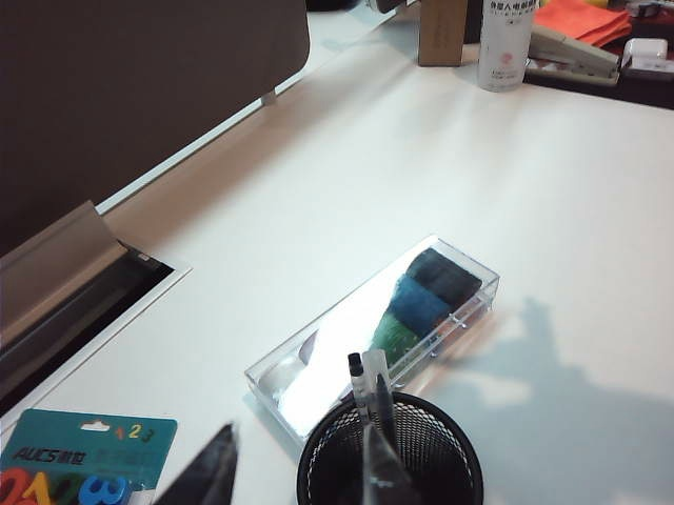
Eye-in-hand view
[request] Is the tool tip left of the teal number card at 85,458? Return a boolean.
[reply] false
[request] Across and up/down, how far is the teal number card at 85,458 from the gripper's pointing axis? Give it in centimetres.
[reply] 18.3 centimetres to the left, 22.2 centimetres down
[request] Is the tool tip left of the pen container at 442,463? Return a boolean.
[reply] true
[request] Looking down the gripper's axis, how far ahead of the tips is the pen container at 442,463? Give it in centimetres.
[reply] about 11.3 centimetres
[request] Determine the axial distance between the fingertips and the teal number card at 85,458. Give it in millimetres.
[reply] about 169 millimetres
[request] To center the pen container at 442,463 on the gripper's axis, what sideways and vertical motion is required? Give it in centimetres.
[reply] 6.2 centimetres to the right, 15.2 centimetres down
